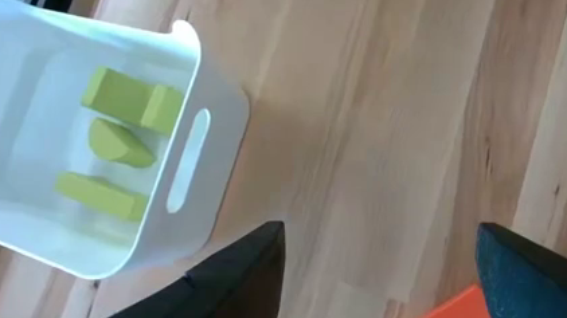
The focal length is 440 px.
If the light green block at column 167, row 98 switched sides relative to the gripper, would it end up on the camera's right? Format: JSON
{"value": "yes"}
Measuring sideways from the white bin at column 10, row 140, which edge of the frame, left or right, could a ruler reach in the shortest distance? Format: JSON
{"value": "left"}
